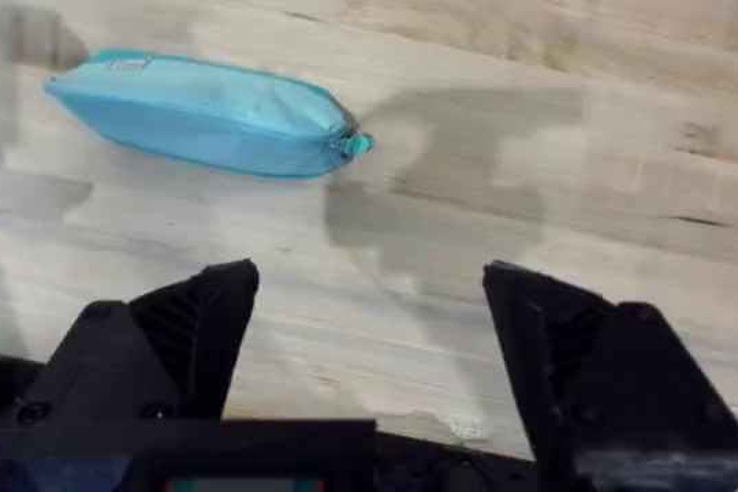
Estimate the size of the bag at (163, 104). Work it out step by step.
Physical size ≈ 25.5 cm
Edges: (49, 81), (370, 146)
Apparent size = √((370 − 49)² + (146 − 81)²) = 328 px
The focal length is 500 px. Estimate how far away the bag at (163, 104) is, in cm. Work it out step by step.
Distance from the camera = focal length × physical size / apparent size = 500 × 25.5 / 328 = 38.9 cm
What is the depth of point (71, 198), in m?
0.471
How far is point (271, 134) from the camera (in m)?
0.387
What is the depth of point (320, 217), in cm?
47.0
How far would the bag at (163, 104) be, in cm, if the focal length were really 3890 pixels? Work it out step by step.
Distance from the camera = focal length × physical size / apparent size = 3890 × 25.5 / 328 = 302.4 cm
